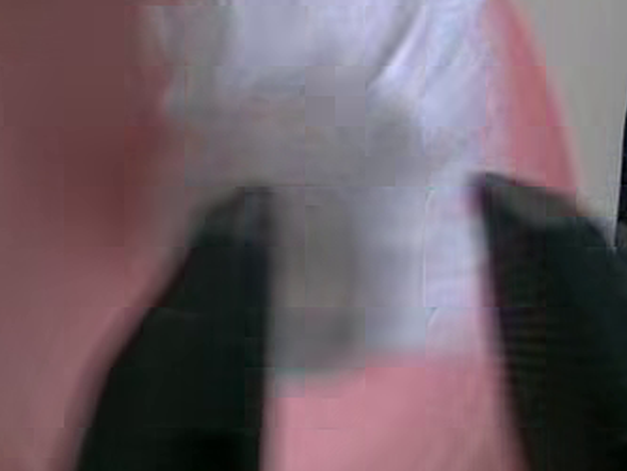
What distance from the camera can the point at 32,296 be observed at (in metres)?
0.142

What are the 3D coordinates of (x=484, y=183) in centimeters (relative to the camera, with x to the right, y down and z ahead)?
(2.4, -0.7, 10.3)

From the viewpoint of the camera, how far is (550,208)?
0.089 m

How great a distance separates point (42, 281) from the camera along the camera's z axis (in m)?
0.144

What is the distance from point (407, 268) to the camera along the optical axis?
4.43 inches

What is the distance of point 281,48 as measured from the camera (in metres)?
0.113

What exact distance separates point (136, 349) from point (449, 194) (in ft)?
0.197

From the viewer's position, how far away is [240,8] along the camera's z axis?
0.369 feet

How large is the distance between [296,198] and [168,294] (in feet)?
0.130

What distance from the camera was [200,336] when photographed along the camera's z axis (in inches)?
2.69

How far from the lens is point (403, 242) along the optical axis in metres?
0.112

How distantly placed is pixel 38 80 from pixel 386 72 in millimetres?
73

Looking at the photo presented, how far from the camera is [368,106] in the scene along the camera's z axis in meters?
0.113

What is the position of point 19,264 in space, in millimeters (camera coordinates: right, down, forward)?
(-56, 5, 141)

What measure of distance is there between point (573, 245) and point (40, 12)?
0.116 meters

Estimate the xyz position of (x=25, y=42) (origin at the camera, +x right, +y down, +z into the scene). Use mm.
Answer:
(-57, -38, 143)
